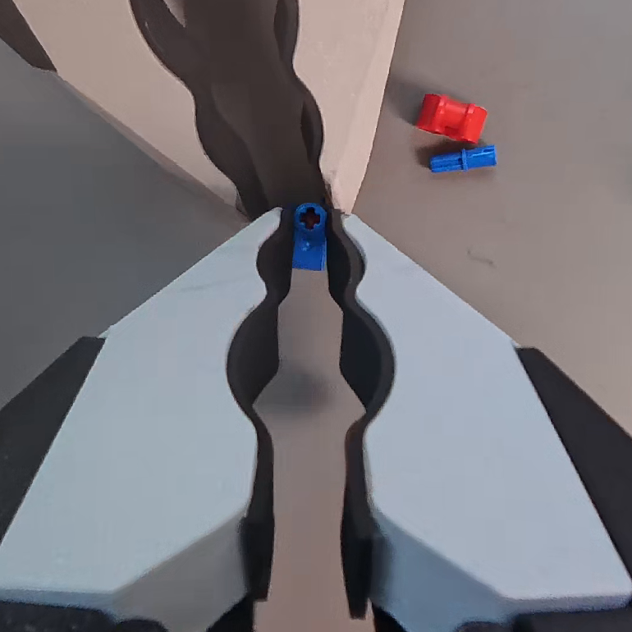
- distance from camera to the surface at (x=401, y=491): 7.5 cm
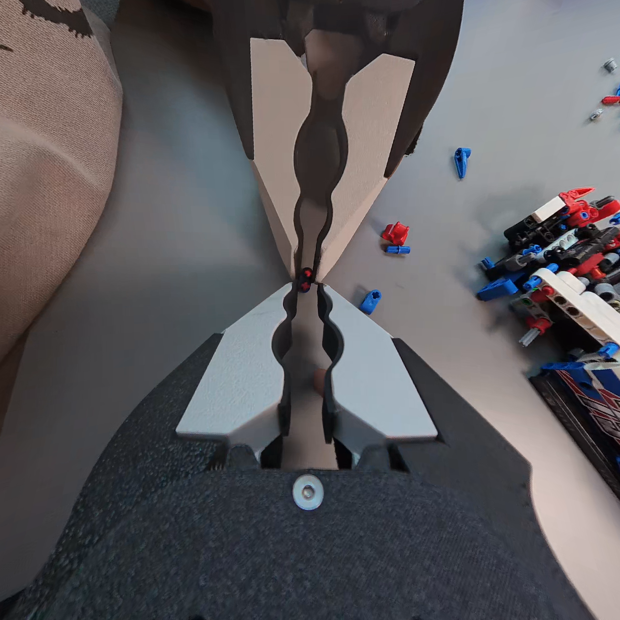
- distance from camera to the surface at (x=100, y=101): 14.6 cm
